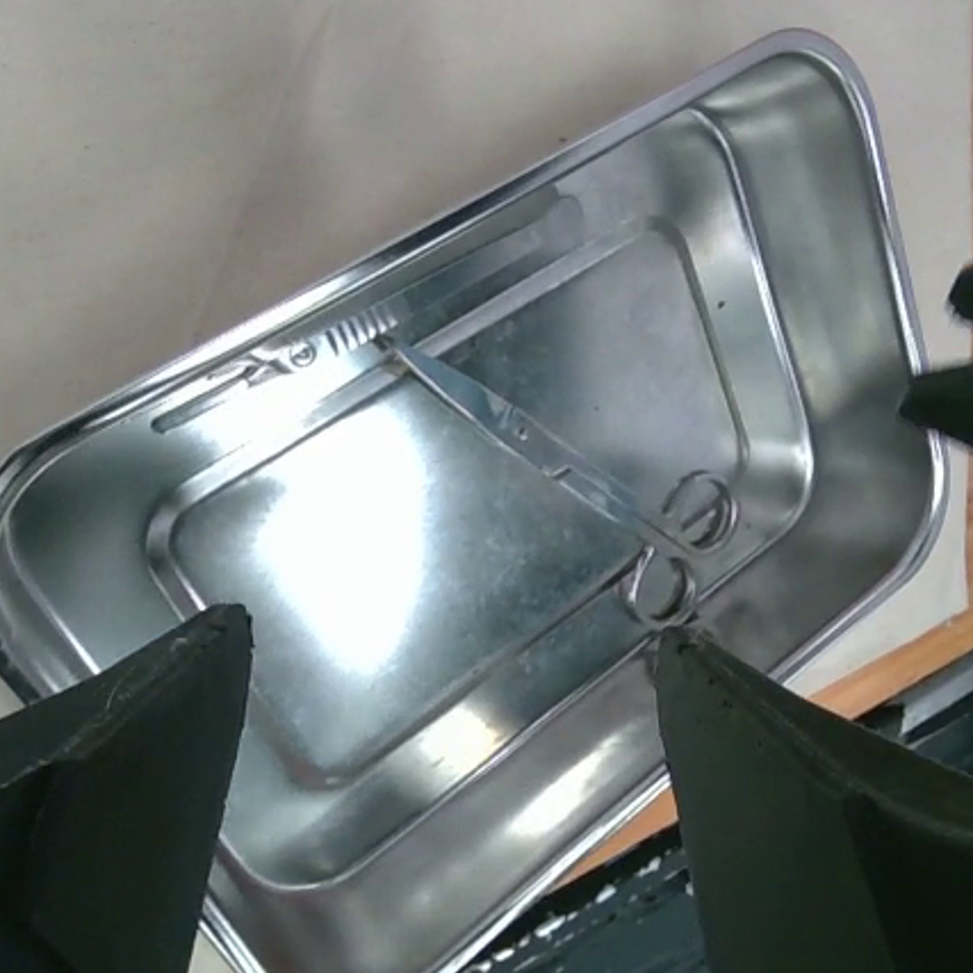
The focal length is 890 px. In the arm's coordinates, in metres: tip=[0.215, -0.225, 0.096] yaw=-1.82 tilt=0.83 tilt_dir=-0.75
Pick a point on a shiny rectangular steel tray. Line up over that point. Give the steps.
Shiny rectangular steel tray: pixel (589, 415)
Going straight down, the gripper lands at: (297, 550)
Offset right in the picture ≈ 0.085 m
Offset up in the picture ≈ 0.033 m
Picture right, in the arm's axes = (cos(yaw), sin(yaw)) = (cos(-1.82), sin(-1.82)) = (-0.247, -0.969)
Picture up, in the arm's axes = (-sin(yaw), cos(yaw)) = (0.969, -0.247)
Move = offset right × picture right + offset up × picture up = 0.085 × (-0.247, -0.969) + 0.033 × (0.969, -0.247) = (0.011, -0.091) m
Goal = tip + move = (0.215, -0.225) + (0.011, -0.091) = (0.226, -0.316) m
Length of the move = √(0.011² + (-0.091)²) = 0.092 m
Already lined up (within 0.02 m)? 0.092 ≥ 0.02, so no
